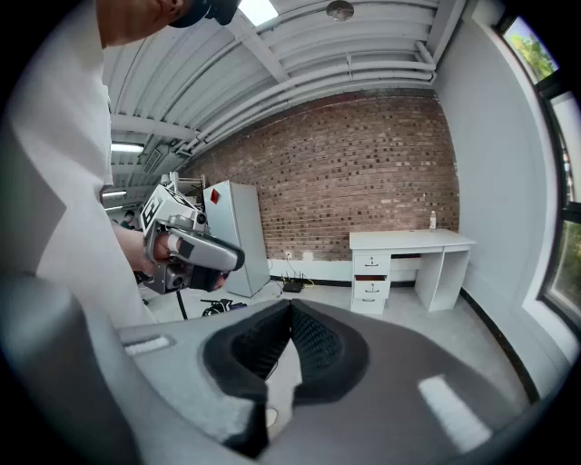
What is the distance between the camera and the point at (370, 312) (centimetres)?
116.6 cm.
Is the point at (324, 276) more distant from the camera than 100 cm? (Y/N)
Y.
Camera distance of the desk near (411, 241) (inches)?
38.7 in.
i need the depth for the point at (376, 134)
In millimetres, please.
1263 mm.
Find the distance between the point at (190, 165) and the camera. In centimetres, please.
258.2 cm.
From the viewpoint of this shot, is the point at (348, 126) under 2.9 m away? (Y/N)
Y.
